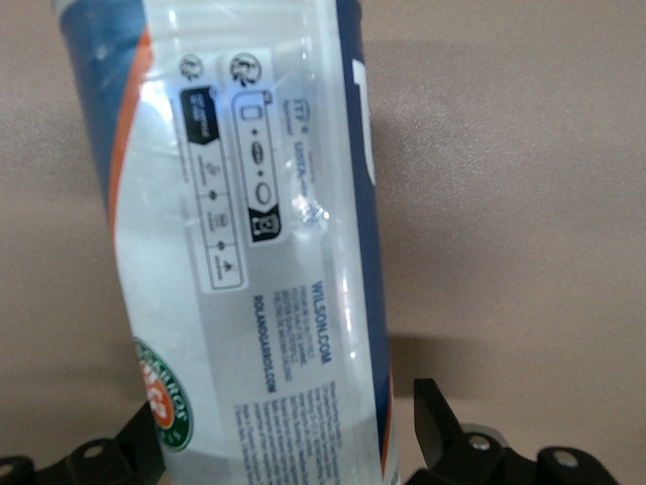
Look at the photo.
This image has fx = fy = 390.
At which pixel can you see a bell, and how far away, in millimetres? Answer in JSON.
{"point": null, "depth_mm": null}

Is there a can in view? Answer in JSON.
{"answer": true}

